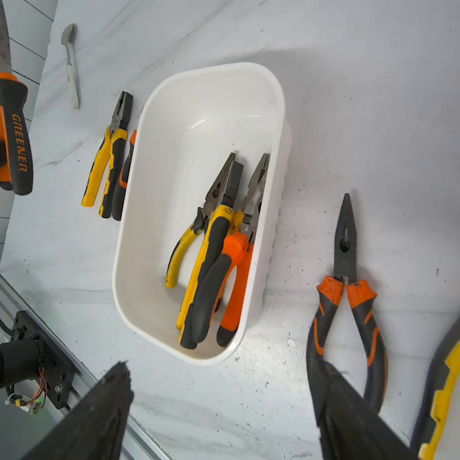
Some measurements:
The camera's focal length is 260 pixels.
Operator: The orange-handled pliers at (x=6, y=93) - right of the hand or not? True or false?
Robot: False
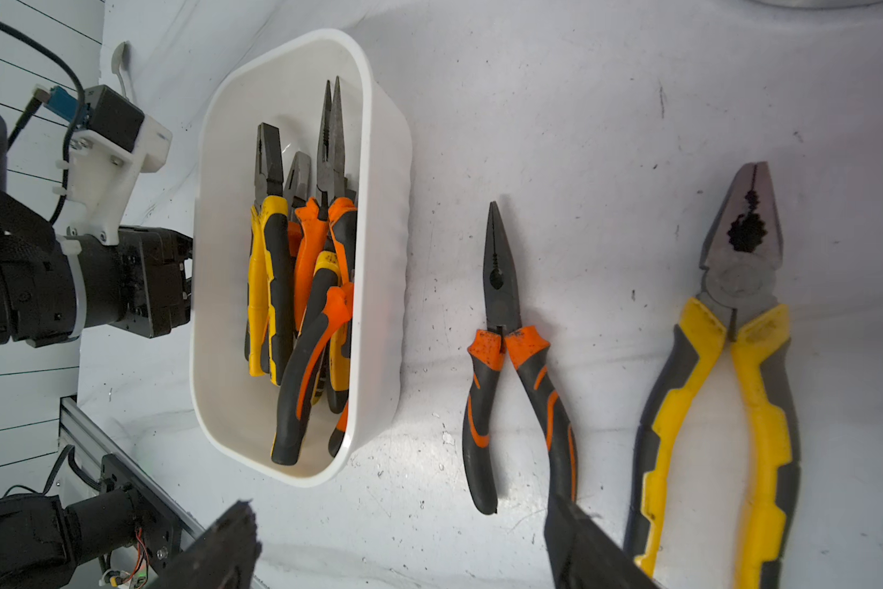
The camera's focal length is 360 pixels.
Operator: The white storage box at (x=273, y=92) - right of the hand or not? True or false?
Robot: False
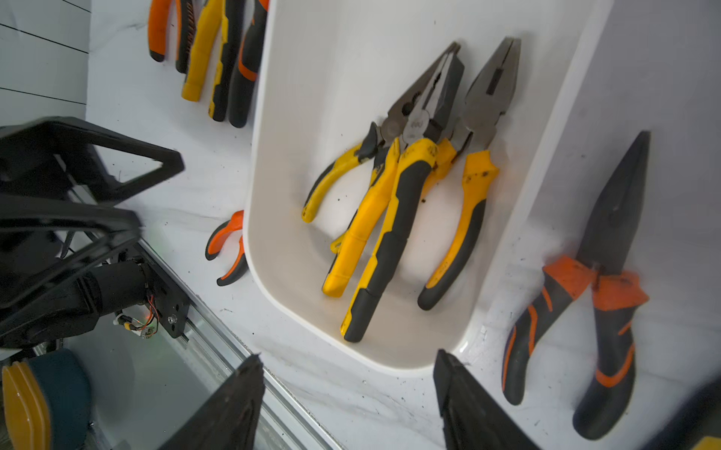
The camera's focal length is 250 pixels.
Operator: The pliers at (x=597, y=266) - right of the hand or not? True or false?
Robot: True
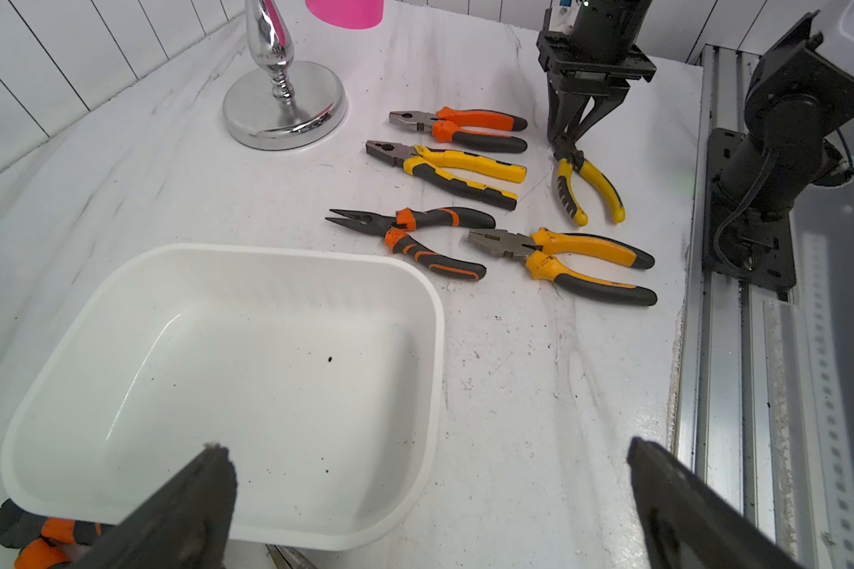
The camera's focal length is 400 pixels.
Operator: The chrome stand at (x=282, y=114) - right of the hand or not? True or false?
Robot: False
